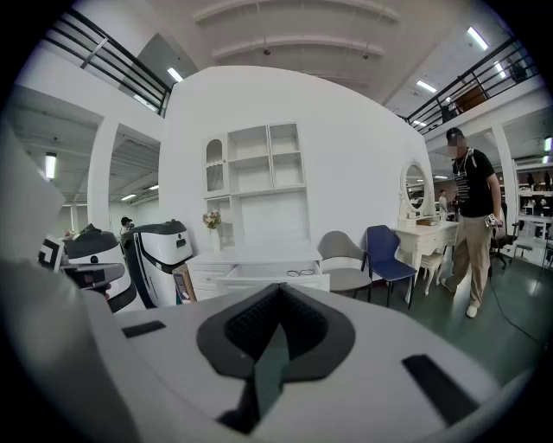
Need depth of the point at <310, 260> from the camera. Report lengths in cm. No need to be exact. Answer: About 77 cm.
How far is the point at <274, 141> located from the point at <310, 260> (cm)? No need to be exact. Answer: Estimated: 127 cm.
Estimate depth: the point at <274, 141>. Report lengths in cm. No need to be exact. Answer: About 131 cm from the camera.
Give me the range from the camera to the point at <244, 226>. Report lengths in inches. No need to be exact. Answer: Depth: 56 in.
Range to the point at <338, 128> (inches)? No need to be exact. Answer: Its depth is about 49 in.
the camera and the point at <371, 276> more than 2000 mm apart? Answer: nope
